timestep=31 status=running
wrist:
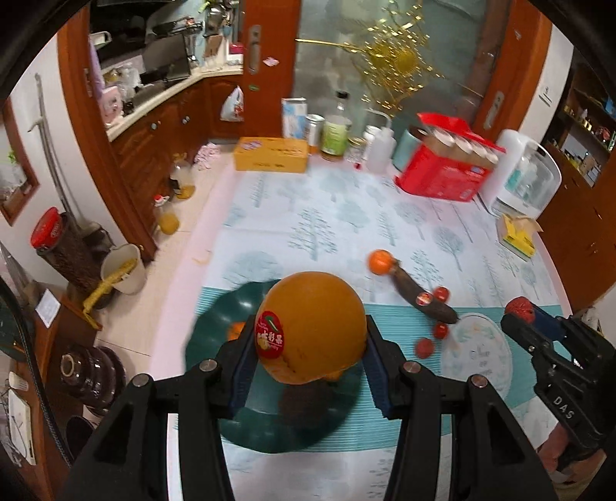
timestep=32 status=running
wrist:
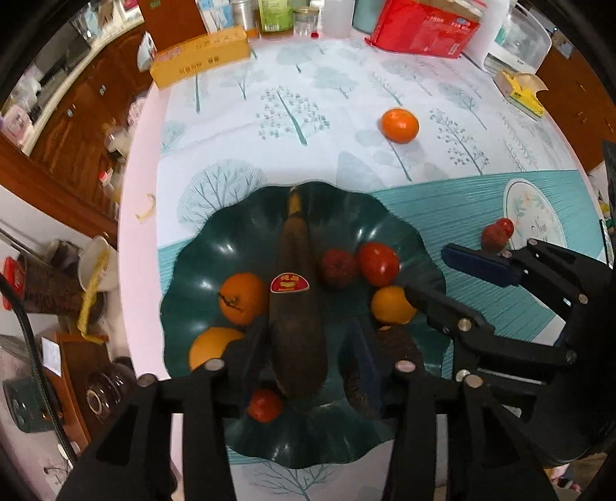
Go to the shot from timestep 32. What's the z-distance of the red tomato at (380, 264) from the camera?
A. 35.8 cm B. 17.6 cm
B
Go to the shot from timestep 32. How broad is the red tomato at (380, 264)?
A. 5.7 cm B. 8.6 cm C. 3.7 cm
C
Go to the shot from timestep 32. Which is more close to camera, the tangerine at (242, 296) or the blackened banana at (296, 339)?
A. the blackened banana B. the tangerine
A
